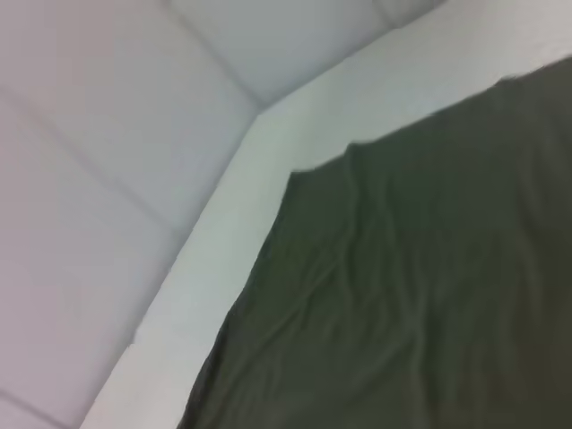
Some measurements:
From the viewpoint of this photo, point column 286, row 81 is 46 in away.
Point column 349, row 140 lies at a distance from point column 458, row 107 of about 8 in.
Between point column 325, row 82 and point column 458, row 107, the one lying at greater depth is point column 325, row 82.
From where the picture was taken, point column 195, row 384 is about 25 in away.
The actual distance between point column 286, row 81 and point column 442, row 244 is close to 29 in.
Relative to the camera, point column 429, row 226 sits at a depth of 21 in.
